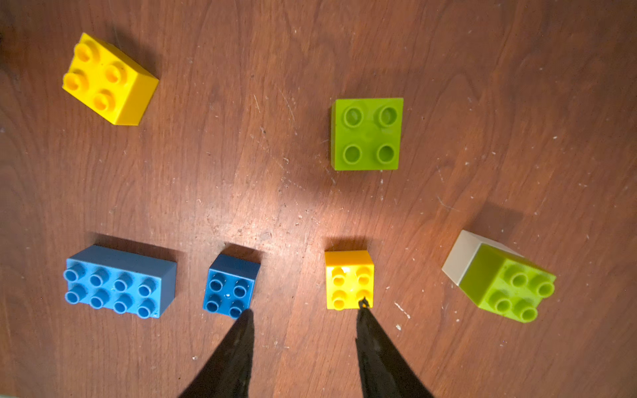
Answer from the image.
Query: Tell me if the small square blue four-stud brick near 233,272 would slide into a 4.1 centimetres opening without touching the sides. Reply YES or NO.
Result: YES
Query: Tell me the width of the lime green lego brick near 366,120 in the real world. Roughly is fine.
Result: About 3 centimetres
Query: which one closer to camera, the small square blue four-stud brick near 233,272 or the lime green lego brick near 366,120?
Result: The lime green lego brick
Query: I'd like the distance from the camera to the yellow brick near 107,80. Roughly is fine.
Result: About 12 centimetres
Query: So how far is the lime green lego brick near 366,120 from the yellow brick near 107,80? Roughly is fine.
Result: About 14 centimetres
